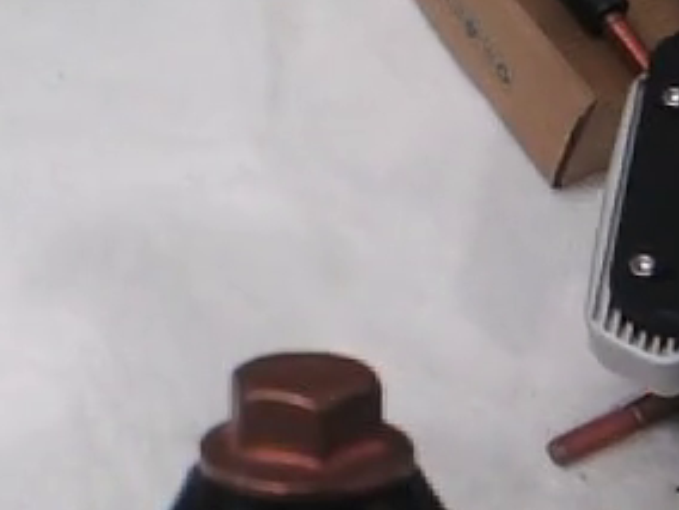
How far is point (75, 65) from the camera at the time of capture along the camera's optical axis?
441mm

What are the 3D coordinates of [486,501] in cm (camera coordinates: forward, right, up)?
(36.4, 4.4, -7.5)

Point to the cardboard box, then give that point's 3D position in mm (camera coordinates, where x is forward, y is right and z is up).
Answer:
(484, 53), at (422, 52, 72)

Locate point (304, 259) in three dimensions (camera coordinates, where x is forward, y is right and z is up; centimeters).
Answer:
(40.2, -1.2, -0.2)

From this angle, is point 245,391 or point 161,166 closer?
point 245,391

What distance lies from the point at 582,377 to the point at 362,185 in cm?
10.0

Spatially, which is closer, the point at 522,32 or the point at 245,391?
the point at 245,391

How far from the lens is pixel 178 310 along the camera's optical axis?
39.0 cm

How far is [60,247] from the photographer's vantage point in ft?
1.317

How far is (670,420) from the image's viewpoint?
0.380m

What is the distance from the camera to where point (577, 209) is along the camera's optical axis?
0.416m

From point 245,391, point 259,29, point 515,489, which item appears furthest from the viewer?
point 259,29

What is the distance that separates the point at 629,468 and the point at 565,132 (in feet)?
0.358

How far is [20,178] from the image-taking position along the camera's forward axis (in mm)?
417

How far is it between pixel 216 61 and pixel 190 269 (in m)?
0.089

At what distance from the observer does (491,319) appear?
1.292 feet

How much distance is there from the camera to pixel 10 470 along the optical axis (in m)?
0.363

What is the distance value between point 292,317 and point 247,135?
75mm

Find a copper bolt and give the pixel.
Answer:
[302,417]
